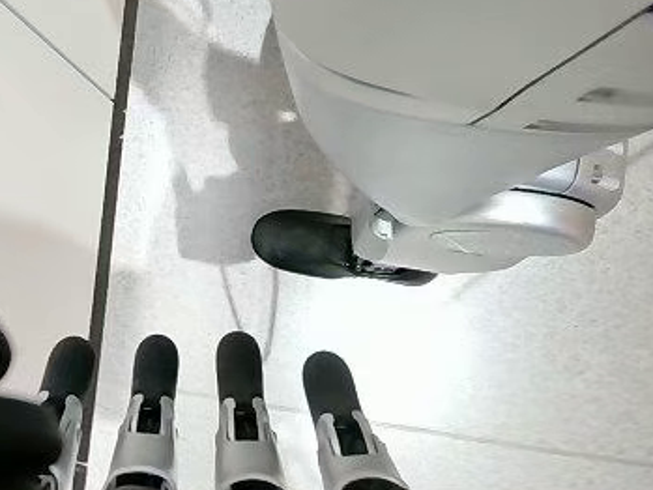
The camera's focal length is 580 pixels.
1. Which has more distance from the camera: the surface at (470, 326) or the surface at (70, 318)?
the surface at (470, 326)
2. How far back from the lens is the surface at (182, 146)?
0.612 meters
3. How far apart are the surface at (191, 116) and the surface at (70, 318) in real space, point to point?
0.258 meters
4. How far do you reckon the surface at (182, 146) is from the surface at (470, 326)?
0.340 meters
